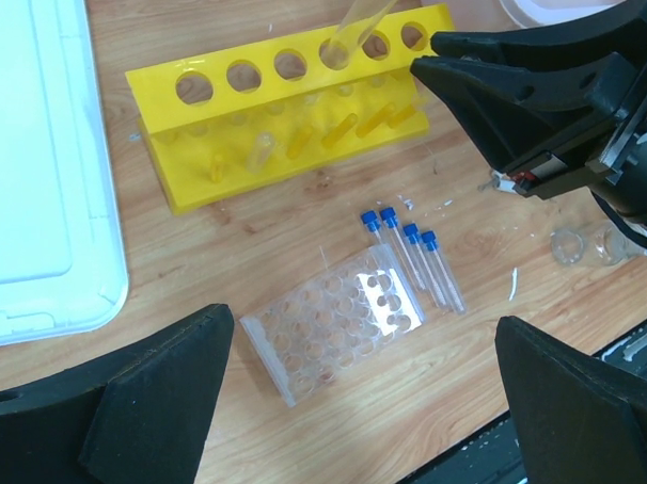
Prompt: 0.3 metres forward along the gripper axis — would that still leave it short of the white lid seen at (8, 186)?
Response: Nope.

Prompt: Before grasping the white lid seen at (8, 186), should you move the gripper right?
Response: Nope.

